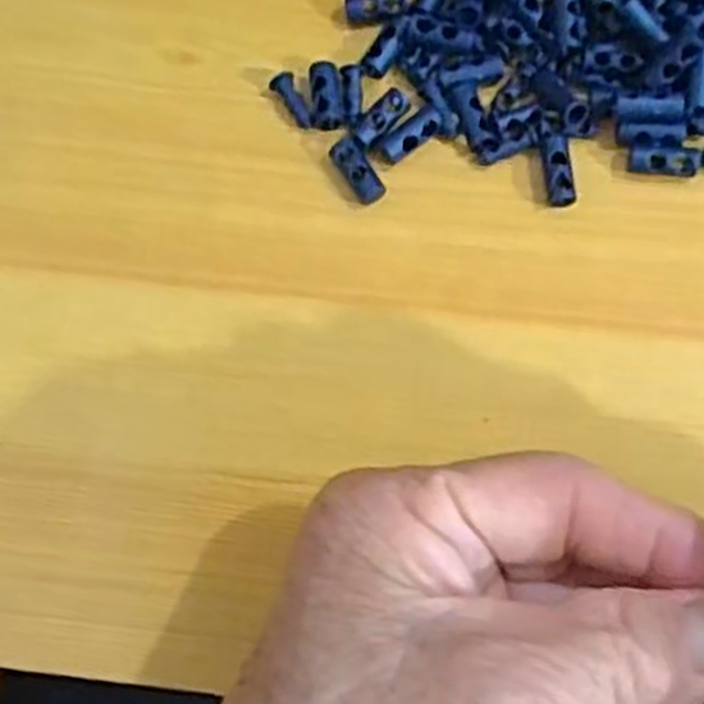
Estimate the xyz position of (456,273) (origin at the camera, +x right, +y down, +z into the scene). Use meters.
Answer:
(0.028, -0.021, 0.258)

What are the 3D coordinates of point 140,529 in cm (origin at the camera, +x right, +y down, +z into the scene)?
(-5.2, 4.4, 24.8)

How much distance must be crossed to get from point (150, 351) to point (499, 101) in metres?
0.12

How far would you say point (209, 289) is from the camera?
0.26 metres

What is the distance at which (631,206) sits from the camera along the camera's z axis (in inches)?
10.14

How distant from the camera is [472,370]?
0.25 metres

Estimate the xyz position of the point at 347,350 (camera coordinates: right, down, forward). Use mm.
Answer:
(-1, -1, 255)

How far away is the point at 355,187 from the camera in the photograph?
26.2 centimetres

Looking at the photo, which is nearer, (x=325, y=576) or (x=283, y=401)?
(x=325, y=576)

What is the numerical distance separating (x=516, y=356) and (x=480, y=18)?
9.6 cm

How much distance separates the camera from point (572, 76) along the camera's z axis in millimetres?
263

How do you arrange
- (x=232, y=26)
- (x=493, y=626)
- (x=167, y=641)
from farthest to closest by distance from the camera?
(x=232, y=26) > (x=167, y=641) > (x=493, y=626)

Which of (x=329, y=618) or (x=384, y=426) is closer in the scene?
(x=329, y=618)

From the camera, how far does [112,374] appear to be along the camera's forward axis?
0.26m

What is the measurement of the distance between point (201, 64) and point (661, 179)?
0.13m

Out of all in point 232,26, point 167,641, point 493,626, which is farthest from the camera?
point 232,26

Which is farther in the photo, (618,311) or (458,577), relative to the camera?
(618,311)

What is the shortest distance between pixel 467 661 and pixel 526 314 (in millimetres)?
111

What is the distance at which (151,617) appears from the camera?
0.24 metres

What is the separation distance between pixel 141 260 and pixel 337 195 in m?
0.06

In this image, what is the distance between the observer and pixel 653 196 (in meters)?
0.26

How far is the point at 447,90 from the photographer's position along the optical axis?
264mm

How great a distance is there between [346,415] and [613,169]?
0.10 m
